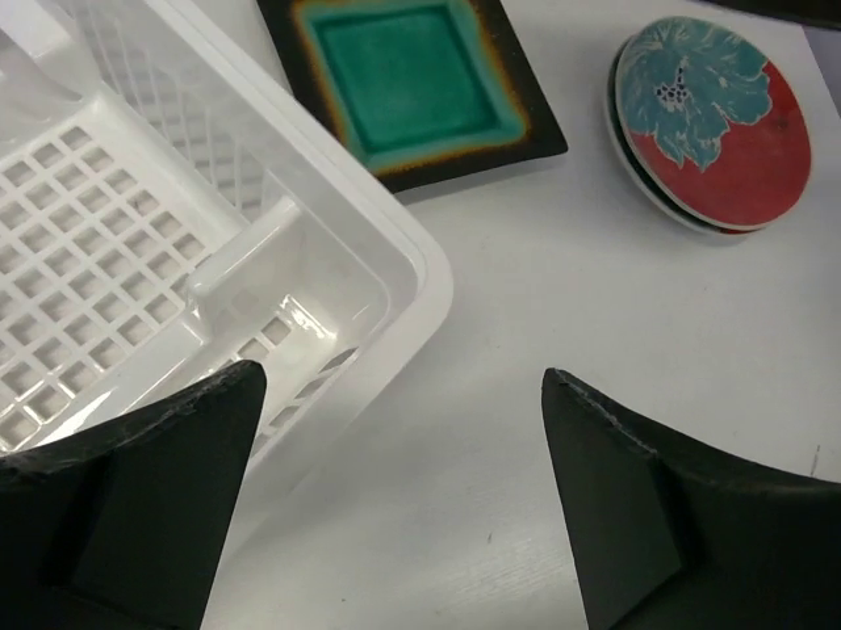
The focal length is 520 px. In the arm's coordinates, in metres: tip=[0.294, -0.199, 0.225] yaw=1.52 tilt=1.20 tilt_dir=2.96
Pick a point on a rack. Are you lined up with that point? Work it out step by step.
Rack: at (145, 250)
Where the gripper would land if lowered straight down: (356, 404)
Offset right in the image ≈ -0.115 m
Offset up in the image ≈ 0.108 m
Image right, in the arm's axes = (cos(yaw), sin(yaw)) = (cos(1.52), sin(1.52)) = (0.051, 0.999)
Image up, in the arm's axes = (-sin(yaw), cos(yaw)) = (-0.999, 0.051)
Move = offset right · image right + offset up · image up = -0.115 · (0.051, 0.999) + 0.108 · (-0.999, 0.051) = (-0.114, -0.109) m
New position = tip + move = (0.294, -0.199) + (-0.114, -0.109) = (0.180, -0.308) m
Distance to move = √((-0.114)² + (-0.109)²) = 0.158 m
Lined up (within 0.02 m)? 0.158 ≥ 0.02, so no
